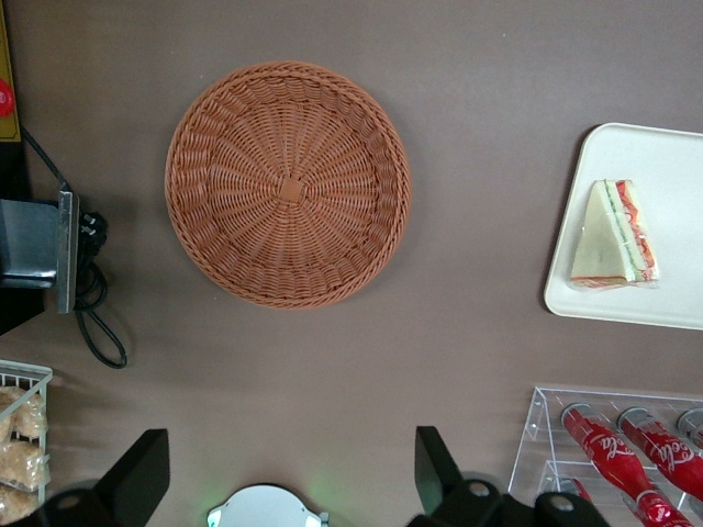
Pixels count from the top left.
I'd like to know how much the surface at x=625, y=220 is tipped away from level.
50°
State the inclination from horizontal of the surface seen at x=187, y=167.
60°
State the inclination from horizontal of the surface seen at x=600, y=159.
1°
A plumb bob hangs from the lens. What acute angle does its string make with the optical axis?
16°
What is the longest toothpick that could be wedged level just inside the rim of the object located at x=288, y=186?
27.4 cm
